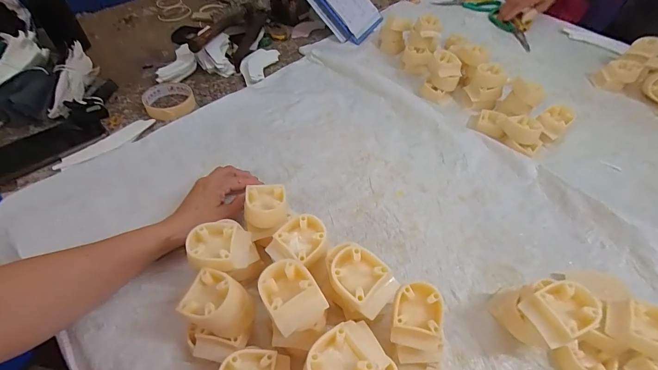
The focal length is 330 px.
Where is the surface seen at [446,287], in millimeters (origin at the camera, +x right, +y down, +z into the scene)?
(139, 122, 394)

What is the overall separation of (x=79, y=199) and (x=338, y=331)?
411 millimetres

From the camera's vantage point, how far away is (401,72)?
0.703 metres

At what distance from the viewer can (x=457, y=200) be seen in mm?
487

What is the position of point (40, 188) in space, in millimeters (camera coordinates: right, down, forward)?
(-404, 5, 466)

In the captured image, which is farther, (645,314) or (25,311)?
(645,314)

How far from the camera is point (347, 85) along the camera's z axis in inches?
25.85

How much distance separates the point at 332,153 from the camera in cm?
54.0

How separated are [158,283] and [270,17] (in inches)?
25.76

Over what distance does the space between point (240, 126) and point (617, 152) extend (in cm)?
64.1

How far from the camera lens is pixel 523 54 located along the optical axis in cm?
76.9

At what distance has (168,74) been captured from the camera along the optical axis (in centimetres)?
65.5

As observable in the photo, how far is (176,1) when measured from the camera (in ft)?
2.829

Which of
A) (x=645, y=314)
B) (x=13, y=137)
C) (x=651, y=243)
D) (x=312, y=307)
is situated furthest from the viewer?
(x=13, y=137)

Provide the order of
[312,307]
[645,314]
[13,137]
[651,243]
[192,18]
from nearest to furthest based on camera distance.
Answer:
[312,307] → [645,314] → [651,243] → [13,137] → [192,18]

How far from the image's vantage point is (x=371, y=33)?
814 mm

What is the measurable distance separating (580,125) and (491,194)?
0.908ft

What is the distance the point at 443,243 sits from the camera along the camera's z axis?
437 millimetres

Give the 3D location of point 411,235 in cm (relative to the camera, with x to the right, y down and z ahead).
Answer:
(11.0, 6.7, 44.3)

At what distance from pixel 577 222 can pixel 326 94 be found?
45.0cm

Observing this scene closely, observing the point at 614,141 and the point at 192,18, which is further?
the point at 192,18

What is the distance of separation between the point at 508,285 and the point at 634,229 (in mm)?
194

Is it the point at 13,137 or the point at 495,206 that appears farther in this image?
the point at 13,137
